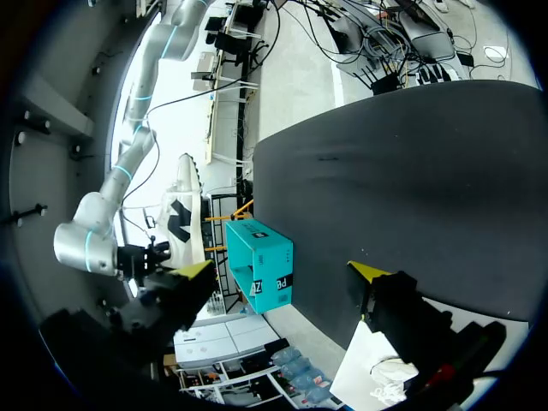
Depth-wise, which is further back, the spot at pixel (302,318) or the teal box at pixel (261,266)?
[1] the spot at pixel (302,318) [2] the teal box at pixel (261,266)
[1]
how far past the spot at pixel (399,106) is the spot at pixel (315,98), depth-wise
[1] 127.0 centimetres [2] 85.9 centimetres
[1]
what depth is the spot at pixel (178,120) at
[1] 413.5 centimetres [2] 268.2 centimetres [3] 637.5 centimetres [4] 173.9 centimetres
[2]
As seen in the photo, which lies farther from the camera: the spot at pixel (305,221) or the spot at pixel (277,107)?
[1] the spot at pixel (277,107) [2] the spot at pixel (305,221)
[1]
